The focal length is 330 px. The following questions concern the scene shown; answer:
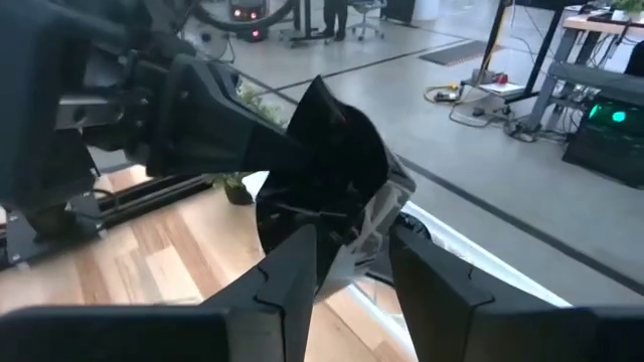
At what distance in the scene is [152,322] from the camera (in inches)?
1.40

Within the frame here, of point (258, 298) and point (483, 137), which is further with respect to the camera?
point (483, 137)

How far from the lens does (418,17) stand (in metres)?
5.708

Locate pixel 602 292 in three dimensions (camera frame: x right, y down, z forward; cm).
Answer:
(132.8, 52.2, 153.8)

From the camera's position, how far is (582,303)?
1485mm

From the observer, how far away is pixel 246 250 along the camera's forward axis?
0.563 meters

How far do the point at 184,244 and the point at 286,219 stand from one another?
1.550 ft

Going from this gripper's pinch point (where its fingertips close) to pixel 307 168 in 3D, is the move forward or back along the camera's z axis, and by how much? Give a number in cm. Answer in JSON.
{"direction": "forward", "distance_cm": 5.8}

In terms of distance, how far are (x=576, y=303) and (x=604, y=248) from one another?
506 millimetres

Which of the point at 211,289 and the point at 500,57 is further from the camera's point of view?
the point at 500,57

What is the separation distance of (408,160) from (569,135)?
148.9cm

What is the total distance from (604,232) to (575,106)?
4.568 feet

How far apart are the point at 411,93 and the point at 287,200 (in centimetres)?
378.8

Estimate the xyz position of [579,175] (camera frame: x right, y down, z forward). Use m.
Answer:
(1.862, -0.047, 2.349)

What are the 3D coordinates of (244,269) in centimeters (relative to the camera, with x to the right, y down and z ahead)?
(-12.6, 14.3, 52.9)

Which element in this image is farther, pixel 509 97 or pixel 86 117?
pixel 509 97

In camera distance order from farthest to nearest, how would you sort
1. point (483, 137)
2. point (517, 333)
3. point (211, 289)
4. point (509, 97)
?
point (509, 97)
point (483, 137)
point (211, 289)
point (517, 333)

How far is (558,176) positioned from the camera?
7.691 feet

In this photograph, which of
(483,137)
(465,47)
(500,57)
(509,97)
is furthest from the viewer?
(465,47)

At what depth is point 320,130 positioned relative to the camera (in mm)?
162

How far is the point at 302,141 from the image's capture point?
6.61 inches

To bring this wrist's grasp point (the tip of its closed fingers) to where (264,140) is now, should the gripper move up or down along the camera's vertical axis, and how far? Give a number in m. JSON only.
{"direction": "up", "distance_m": 0.040}

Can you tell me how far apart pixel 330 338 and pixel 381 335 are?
0.068 metres

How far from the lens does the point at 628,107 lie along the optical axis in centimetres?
222.7

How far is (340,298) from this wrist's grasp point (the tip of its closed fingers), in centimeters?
40.2

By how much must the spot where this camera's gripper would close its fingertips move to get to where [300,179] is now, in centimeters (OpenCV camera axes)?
(-2.1, -2.0, 5.9)

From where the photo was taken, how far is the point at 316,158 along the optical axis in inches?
6.46
